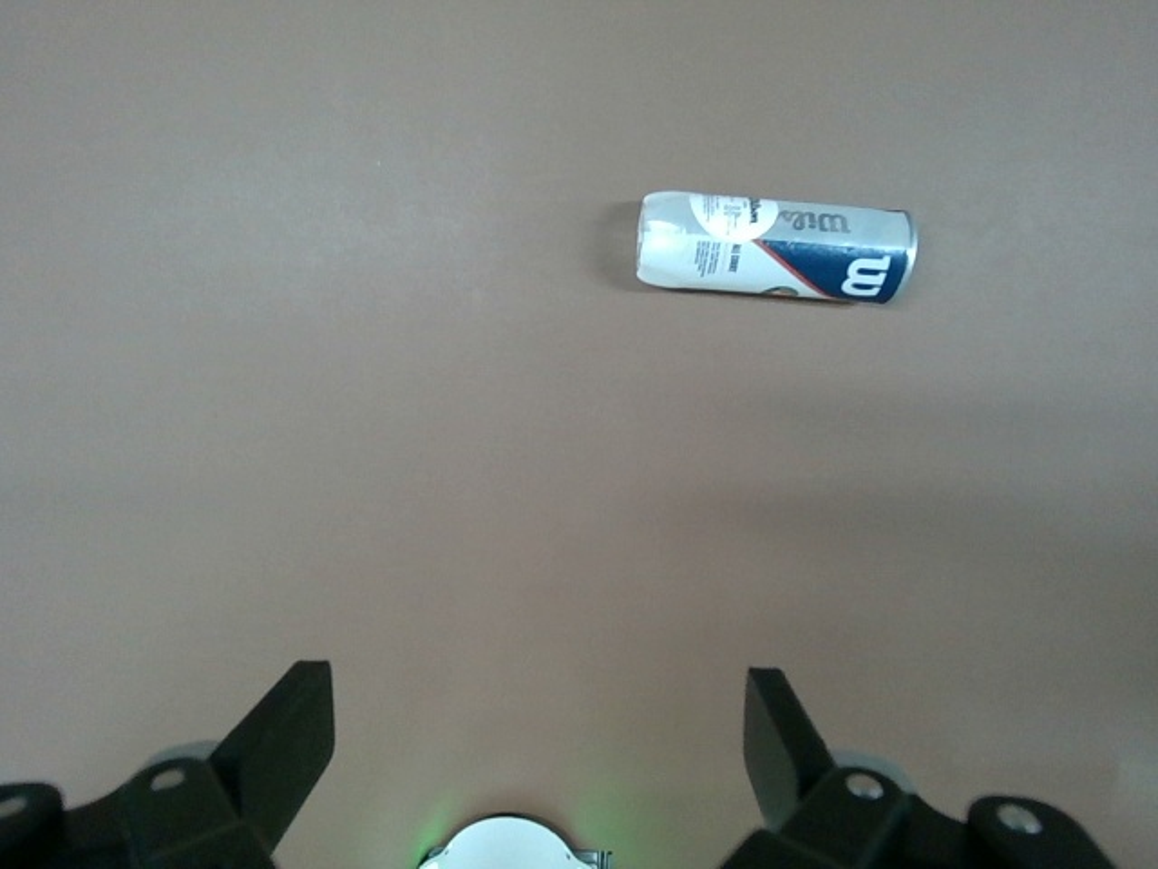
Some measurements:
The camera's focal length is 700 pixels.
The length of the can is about 22 centimeters.
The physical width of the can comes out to 7 centimeters.
